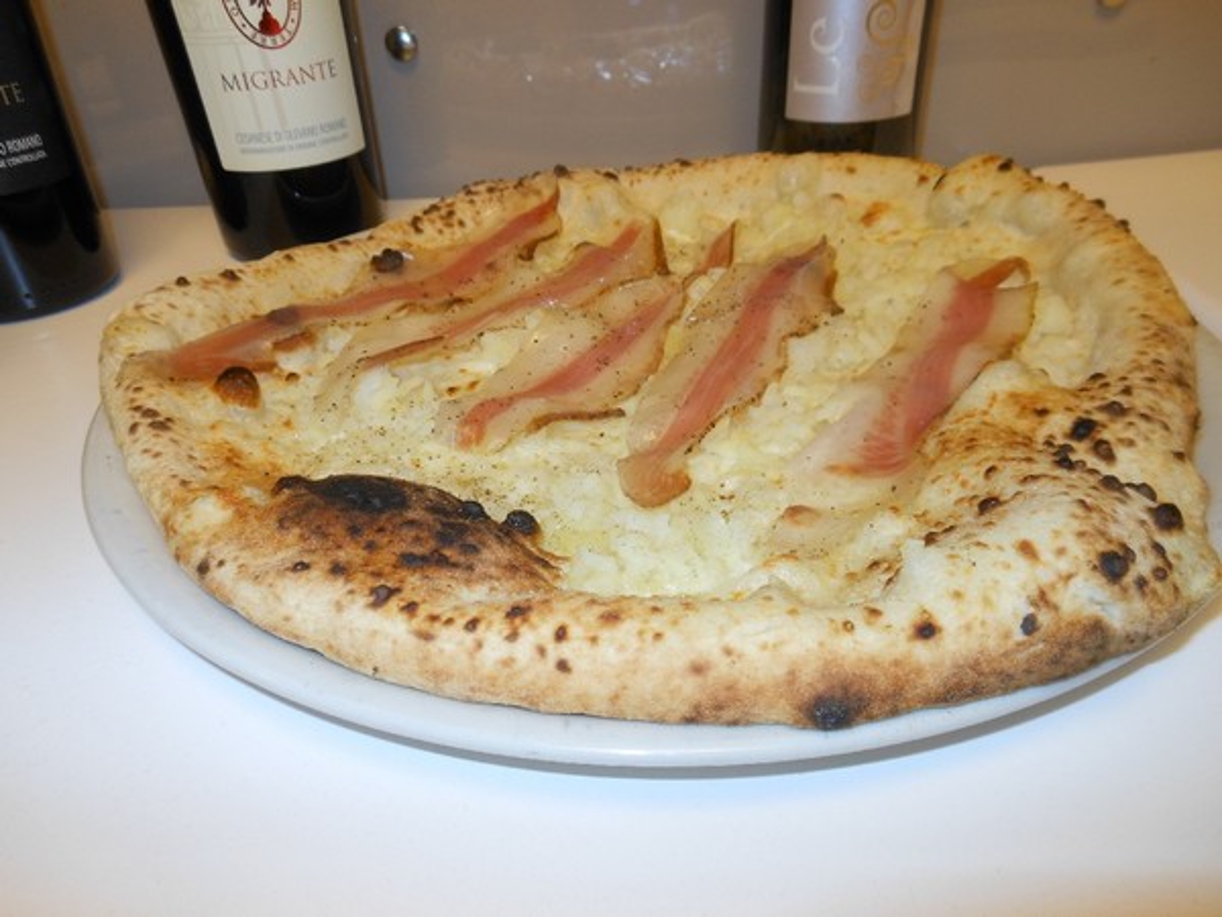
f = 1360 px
Input: Before I go further, how long is the pizza (cm)?
Output: around 28.7 centimetres
